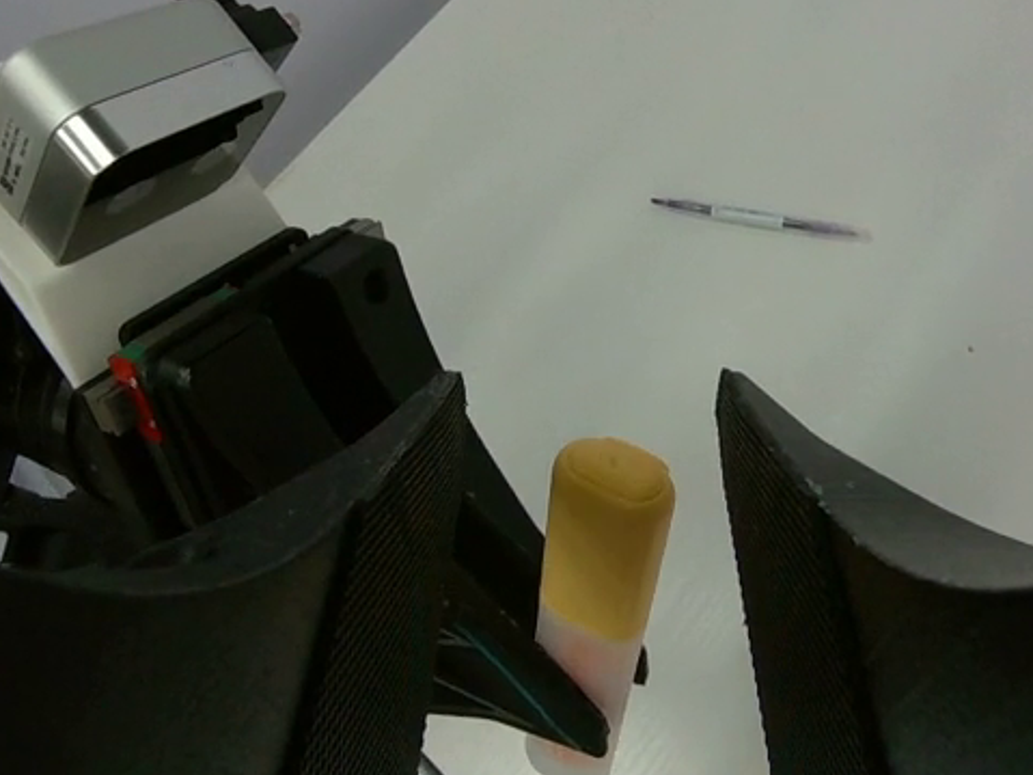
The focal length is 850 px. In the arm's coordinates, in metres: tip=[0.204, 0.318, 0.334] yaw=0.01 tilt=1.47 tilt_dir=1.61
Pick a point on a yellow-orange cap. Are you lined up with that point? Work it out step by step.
Yellow-orange cap: pixel (613, 491)
Spot straight below the gripper: (786, 680)
Offset right in the picture ≈ 0.002 m
Offset up in the picture ≈ -0.014 m (as if seen from straight overhead; perspective puts the point's pixel above the landing spot)
Picture right, in the arm's axes = (cos(yaw), sin(yaw)) = (cos(0.01), sin(0.01)) = (1.000, 0.010)
Picture up, in the arm's axes = (-sin(yaw), cos(yaw)) = (-0.010, 1.000)
Move = offset right * picture right + offset up * picture up = 0.002 * (1.000, 0.010) + (-0.014) * (-0.010, 1.000) = (0.002, -0.014) m
Goal = tip + move = (0.204, 0.318) + (0.002, -0.014) = (0.206, 0.304) m
Length of the move = sqrt(0.002^2 + (-0.014)^2) = 0.014 m
Lined up (within 0.02 m)? 0.014 < 0.02, so yes
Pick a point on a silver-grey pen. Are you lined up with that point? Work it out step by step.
Silver-grey pen: pixel (742, 216)
Spot straight below the gripper: (786, 680)
Offset right in the picture ≈ 0.008 m (as if seen from straight overhead; perspective puts the point's pixel left of the landing spot)
Offset up in the picture ≈ 0.274 m
Picture right, in the arm's axes = (cos(yaw), sin(yaw)) = (cos(0.01), sin(0.01)) = (1.000, 0.010)
Picture up, in the arm's axes = (-sin(yaw), cos(yaw)) = (-0.010, 1.000)
Move = offset right * picture right + offset up * picture up = 0.008 * (1.000, 0.010) + 0.274 * (-0.010, 1.000) = (0.005, 0.274) m
Goal = tip + move = (0.204, 0.318) + (0.005, 0.274) = (0.209, 0.592) m
Length of the move = sqrt(0.005^2 + 0.274^2) = 0.274 m
Lined up (within 0.02 m)? 0.274 >= 0.02, so no
